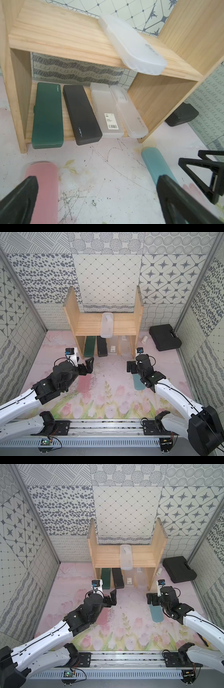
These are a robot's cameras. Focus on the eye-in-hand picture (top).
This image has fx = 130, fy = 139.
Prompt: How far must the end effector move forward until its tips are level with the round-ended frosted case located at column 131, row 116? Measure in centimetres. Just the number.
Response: 31.3

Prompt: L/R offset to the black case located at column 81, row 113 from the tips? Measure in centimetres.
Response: 4.6 to the left

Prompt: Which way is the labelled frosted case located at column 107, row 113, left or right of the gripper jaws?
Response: right

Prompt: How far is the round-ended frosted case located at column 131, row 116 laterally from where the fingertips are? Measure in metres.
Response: 0.113 to the right

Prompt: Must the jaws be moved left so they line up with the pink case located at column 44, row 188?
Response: yes

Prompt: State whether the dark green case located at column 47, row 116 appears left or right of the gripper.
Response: left

